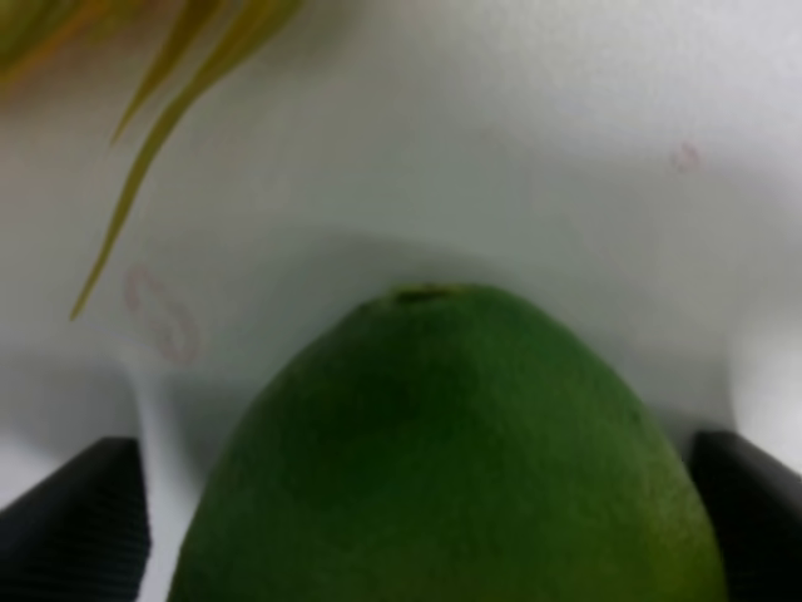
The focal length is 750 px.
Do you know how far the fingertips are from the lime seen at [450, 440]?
4.0 cm
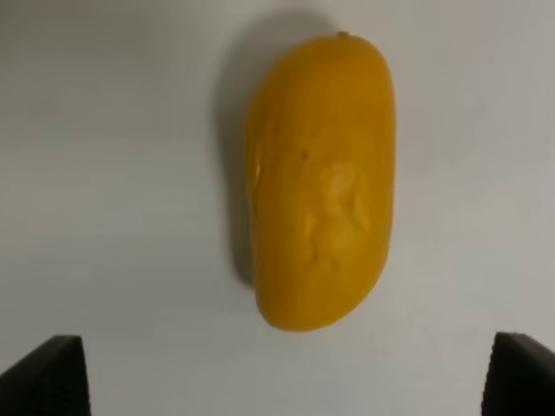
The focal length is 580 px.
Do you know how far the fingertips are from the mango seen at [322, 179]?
10.8 cm
